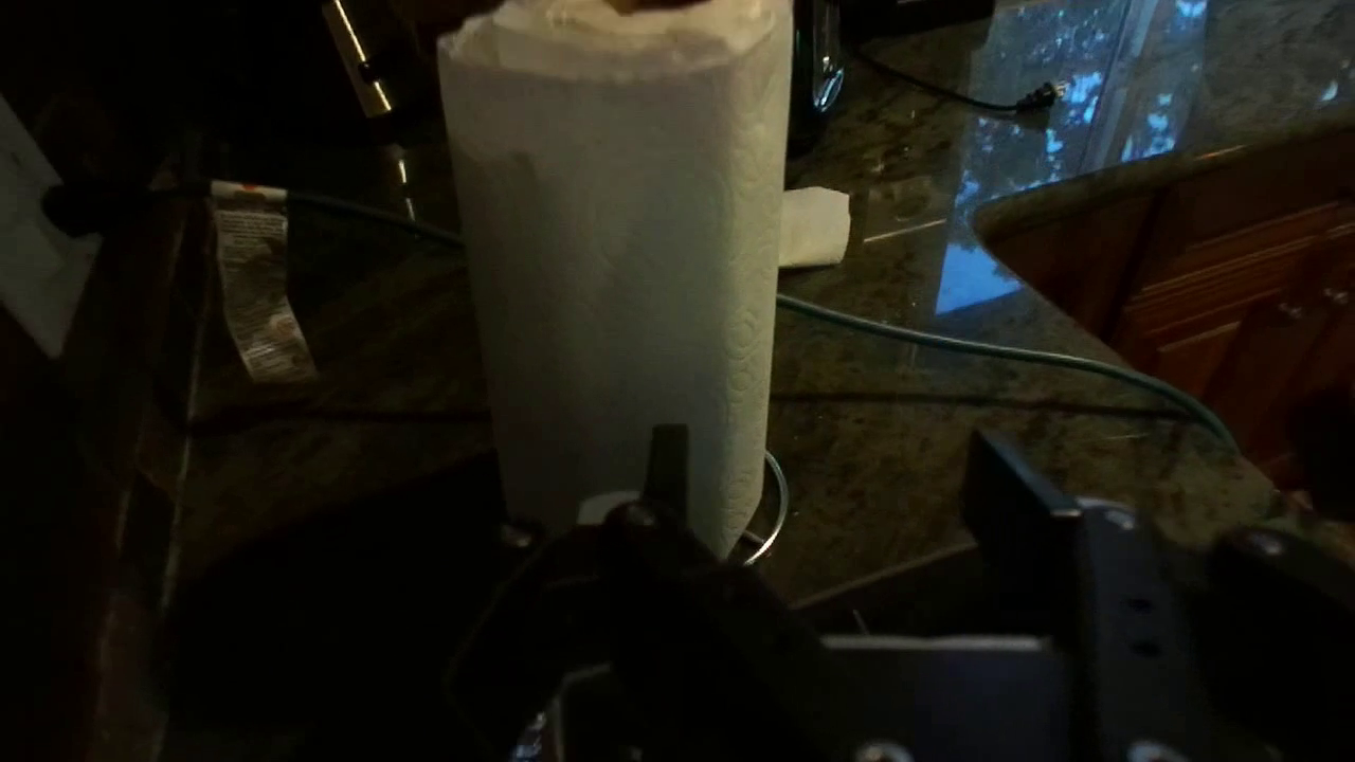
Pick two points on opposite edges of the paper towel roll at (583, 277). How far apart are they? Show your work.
Real size ≈ 12.8 cm
Endpoints: (471, 277), (775, 277)
Size in pixels = 775 - 471 = 304 px
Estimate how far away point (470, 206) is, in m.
0.30
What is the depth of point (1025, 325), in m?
0.57
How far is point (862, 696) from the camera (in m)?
0.08
